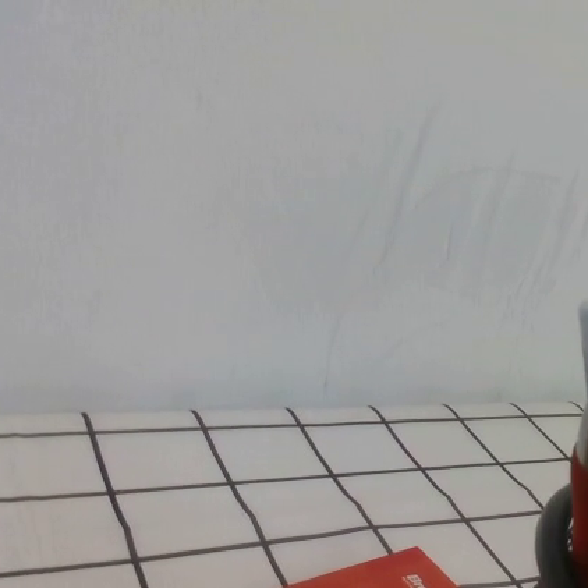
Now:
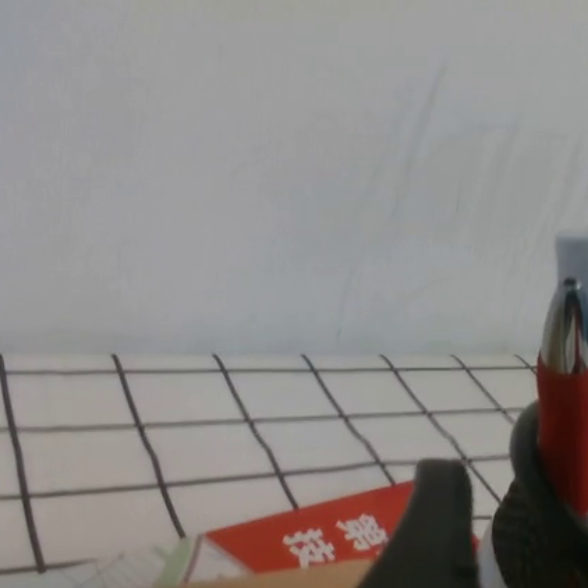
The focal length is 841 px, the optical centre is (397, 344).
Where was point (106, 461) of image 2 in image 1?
[74, 535]
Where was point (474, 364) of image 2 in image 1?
[468, 414]
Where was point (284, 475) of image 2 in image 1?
[270, 544]
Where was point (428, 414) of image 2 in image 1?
[422, 470]
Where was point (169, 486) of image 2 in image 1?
[143, 561]
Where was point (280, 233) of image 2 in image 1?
[265, 280]
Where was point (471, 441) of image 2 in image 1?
[469, 499]
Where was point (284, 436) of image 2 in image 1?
[269, 500]
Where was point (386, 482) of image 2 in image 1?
[382, 551]
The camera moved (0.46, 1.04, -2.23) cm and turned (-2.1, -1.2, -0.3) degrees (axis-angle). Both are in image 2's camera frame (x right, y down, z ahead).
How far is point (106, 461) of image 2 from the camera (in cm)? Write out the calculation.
In image 1: (74, 535)
Lens distortion: small
With the camera's turn undone = (74, 535) rotated by (2.1, 1.2, 0.3) degrees = (95, 500)
Shift in y = 500 - 461 = 39 px
Pixels from centre = 500 - 344 = 156 px
Depth = (focal length × move down - pixels from centre × move ahead) / shift = (841 × 1.04 - 156 × (-2.23)) / 39 = (874.64 - (-347.88)) / 39 = 1222.52 / 39 = 31.3 cm
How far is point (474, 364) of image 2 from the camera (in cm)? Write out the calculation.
In image 1: (468, 414)
Lens distortion: small
With the camera's turn undone = (468, 414) rotated by (2.1, 1.2, 0.3) degrees = (485, 384)
Shift in y = 384 - 364 = 20 px
Pixels from centre = 384 - 344 = 40 px
Depth = (focal length × move down - pixels from centre × move ahead) / shift = (841 × 1.04 - 40 × (-2.23)) / 20 = (874.64 - (-89.2)) / 20 = 963.84 / 20 = 48.2 cm
